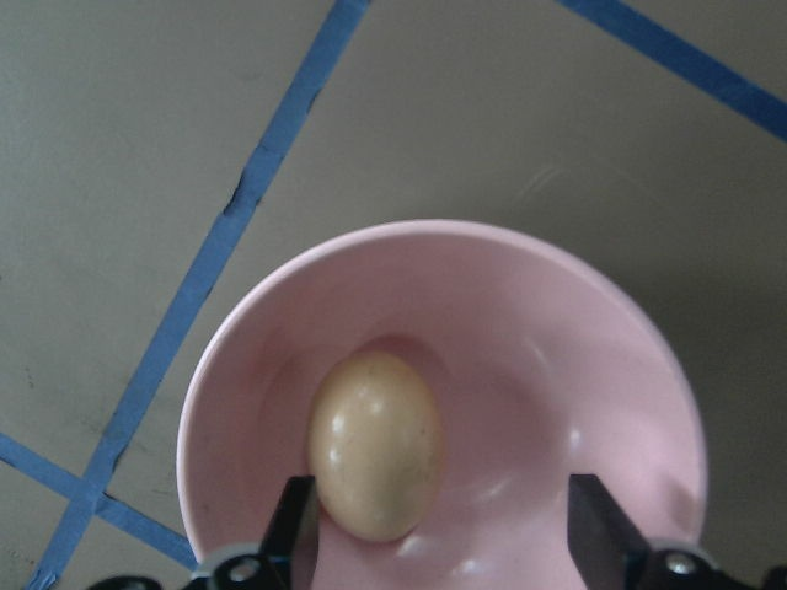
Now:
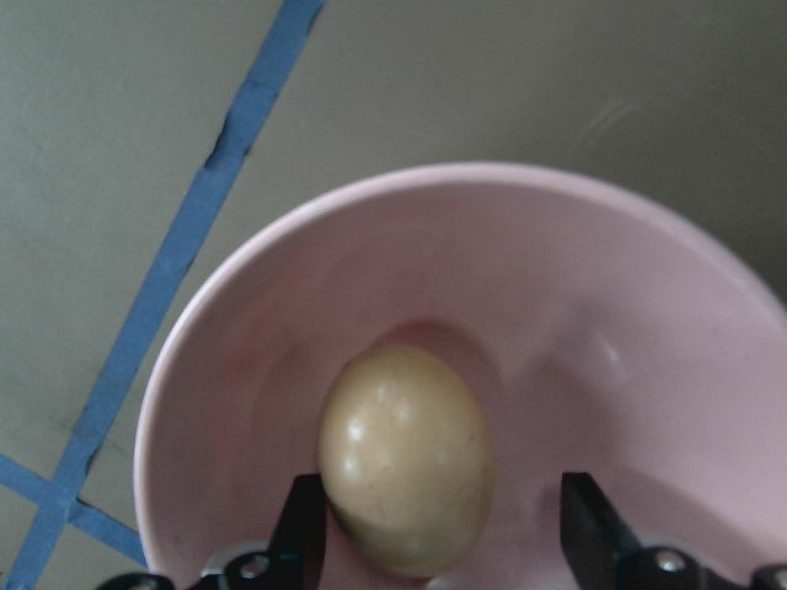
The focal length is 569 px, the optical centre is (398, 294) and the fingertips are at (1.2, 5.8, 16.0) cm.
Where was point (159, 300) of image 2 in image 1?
[182, 322]
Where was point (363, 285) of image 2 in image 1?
[349, 308]
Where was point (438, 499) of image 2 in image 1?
[399, 480]
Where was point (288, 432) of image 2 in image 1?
[287, 425]
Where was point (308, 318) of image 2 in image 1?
[305, 334]
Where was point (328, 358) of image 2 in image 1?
[319, 364]
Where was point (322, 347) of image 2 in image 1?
[314, 356]
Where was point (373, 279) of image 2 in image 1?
[357, 303]
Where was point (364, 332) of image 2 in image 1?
[348, 344]
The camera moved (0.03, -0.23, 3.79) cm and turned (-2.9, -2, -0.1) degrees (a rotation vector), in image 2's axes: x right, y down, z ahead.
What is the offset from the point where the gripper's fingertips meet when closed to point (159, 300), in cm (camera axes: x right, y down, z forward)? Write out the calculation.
Same point in image 1: (182, 322)
Lens distortion: small
Without the rotation = (182, 322) rotated by (2.9, 2, 0.1) degrees = (205, 293)
Shift in x = 205 − 159 = 46 px
Pixels from centre = 205 − 398 = -193 px
Depth = (focal length × move right − pixels from centre × move ahead) / shift = (569 × 0.03 − (-193) × 3.79) / 46 = (17.07 − (-731.47)) / 46 = 748.54 / 46 = 16.3 cm
Right of the camera = (x − centre x) × depth / focal length = (159 − 398) × 16.3 / 569 = -6.8 cm
Down from the camera = (y − centre y) × depth / focal length = (300 − 294) × 16.3 / 569 = 0.2 cm
From the fingertips = (right, down, depth) − fingertips = (-6.8, 0.2, 16.3) − (1.2, 5.8, 16.0) = (-8.0, -5.6, 0.3) cm
Between the fingers? no
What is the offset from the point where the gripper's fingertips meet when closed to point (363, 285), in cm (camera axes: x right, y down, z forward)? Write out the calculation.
Same point in image 1: (349, 308)
Lens distortion: small
Without the rotation = (349, 308) rotated by (2.9, 2, 0.1) degrees = (369, 279)
Shift in x = 369 − 363 = 6 px, too small to triangulate
Estimated depth ≈ 14.2 cm
Right of the camera = (x − centre x) × depth / focal length = (363 − 398) × 14.2 / 569 = -0.9 cm
Down from the camera = (y − centre y) × depth / focal length = (285 − 294) × 14.2 / 569 = -0.2 cm
From the fingertips = (right, down, depth) − fingertips = (-0.9, -0.2, 14.2) − (1.2, 5.8, 16.0) = (-2.1, -6.0, -1.8) cm
Between the fingers? no
